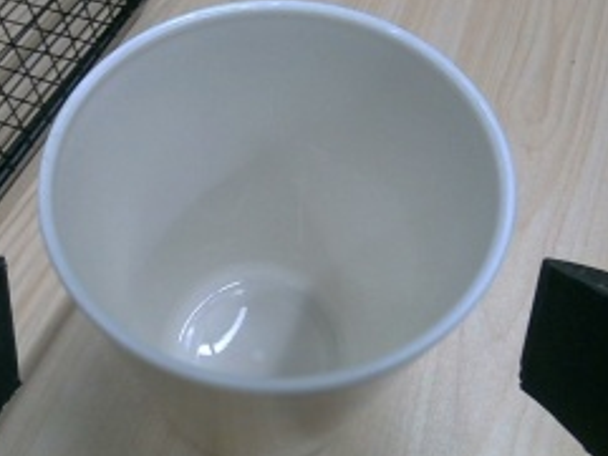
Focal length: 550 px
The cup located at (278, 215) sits 154 millimetres from the camera.
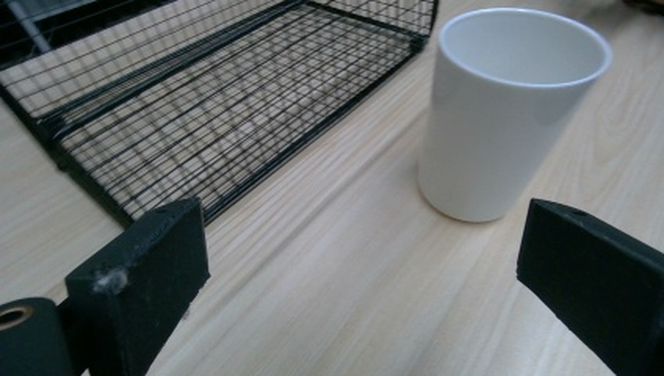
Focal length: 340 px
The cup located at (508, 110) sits 141 millimetres from the camera.
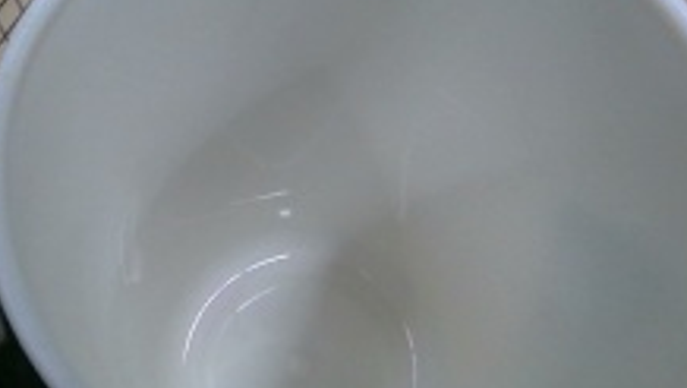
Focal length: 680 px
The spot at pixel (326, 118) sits 98 millimetres from the camera.
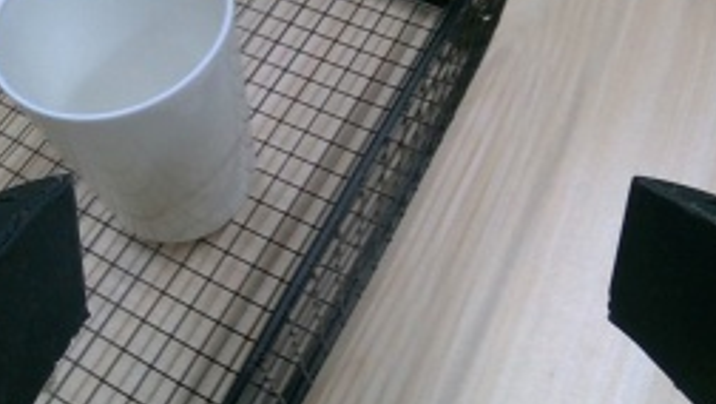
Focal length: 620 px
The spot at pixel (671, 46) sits 311 millimetres from the camera.
